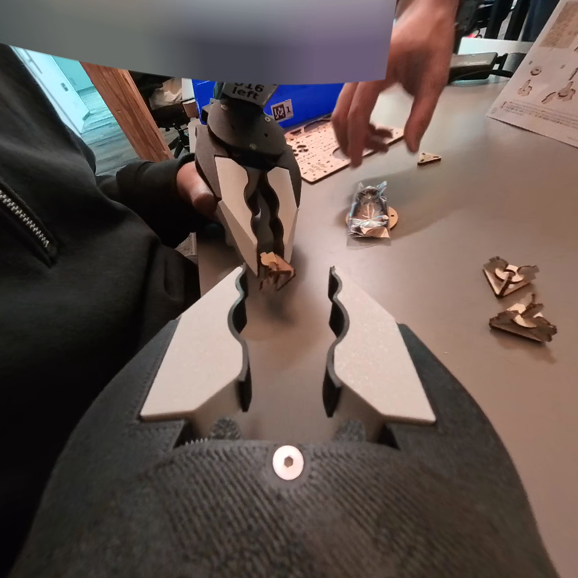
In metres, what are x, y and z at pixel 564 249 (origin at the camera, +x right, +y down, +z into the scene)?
(0.223, -0.032, 0.202)

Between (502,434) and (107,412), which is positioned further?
(502,434)

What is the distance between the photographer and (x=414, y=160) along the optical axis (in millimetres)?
332

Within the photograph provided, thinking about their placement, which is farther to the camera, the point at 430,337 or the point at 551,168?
the point at 551,168

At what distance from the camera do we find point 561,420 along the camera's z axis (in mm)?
135

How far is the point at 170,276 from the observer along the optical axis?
9.73 inches

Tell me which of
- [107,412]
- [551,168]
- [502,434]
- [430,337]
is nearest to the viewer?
[107,412]

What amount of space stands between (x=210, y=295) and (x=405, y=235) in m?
0.211

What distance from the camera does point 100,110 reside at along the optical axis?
4562 millimetres

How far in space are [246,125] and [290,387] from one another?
222 millimetres

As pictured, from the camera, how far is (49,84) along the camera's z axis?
369.4 centimetres

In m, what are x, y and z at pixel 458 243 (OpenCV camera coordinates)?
(0.154, -0.041, 0.227)

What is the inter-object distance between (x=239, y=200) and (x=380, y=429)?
0.599ft

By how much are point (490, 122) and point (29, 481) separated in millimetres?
578

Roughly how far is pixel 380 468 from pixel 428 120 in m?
0.303

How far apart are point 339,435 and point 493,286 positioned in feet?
0.646

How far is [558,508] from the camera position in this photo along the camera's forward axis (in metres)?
0.115

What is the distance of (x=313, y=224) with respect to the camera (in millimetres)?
287

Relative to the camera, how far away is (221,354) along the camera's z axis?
0.257ft

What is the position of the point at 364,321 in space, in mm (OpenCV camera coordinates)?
(28, 12, 92)

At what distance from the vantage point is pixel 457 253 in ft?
0.723

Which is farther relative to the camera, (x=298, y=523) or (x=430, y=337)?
(x=430, y=337)

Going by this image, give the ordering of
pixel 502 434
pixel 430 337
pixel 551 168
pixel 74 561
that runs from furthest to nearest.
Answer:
pixel 551 168, pixel 430 337, pixel 502 434, pixel 74 561
